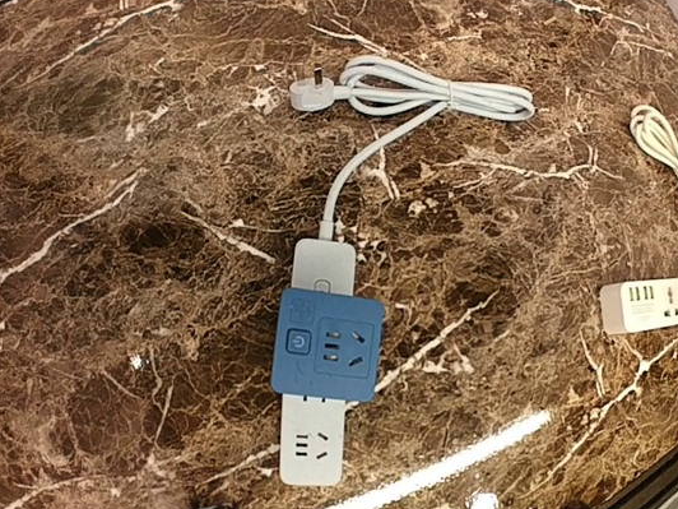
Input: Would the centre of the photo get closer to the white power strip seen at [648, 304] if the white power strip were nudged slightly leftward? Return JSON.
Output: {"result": "yes"}
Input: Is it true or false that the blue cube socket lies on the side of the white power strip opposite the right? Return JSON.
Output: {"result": "true"}
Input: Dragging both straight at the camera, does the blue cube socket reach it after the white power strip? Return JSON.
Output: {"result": "no"}
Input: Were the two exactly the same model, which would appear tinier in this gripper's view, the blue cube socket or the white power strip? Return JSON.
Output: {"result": "the white power strip"}
